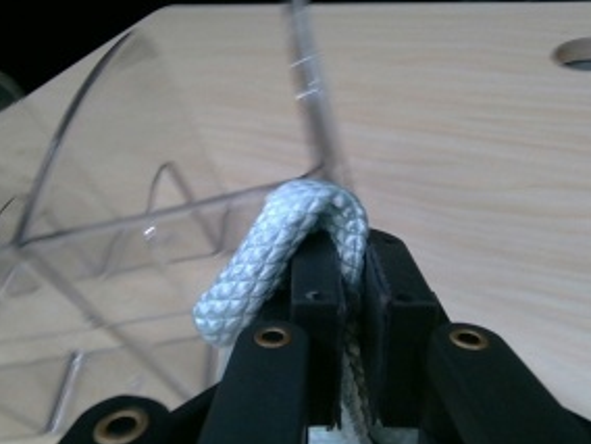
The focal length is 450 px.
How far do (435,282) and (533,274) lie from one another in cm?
4.5

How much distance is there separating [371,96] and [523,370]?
318mm

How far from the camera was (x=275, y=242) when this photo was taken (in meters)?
0.090

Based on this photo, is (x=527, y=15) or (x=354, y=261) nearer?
(x=354, y=261)

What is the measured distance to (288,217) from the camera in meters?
0.092

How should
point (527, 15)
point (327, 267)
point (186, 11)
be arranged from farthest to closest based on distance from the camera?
point (186, 11) → point (527, 15) → point (327, 267)

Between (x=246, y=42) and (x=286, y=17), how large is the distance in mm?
61

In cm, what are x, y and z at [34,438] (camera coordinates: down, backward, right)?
(10.5, -21.6, -12.6)

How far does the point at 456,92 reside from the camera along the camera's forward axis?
0.330m

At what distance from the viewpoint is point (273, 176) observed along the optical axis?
1.030 ft

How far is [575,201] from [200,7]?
54.7cm

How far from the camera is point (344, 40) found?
0.436 meters

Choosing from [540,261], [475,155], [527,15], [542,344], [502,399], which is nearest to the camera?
[502,399]

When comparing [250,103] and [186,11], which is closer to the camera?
[250,103]

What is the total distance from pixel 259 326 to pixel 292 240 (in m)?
0.025

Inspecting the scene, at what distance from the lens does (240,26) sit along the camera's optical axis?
1.743 feet

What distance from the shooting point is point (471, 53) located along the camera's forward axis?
363mm

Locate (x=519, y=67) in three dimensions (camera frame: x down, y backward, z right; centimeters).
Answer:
(-11.4, -33.3, 16.5)

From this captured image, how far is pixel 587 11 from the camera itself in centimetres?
36.4

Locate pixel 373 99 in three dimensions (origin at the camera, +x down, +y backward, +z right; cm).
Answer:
(-9.5, -35.1, 6.0)

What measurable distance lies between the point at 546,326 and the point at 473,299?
1.25 inches

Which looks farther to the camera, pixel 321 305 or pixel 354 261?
pixel 354 261

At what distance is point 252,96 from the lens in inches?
15.83
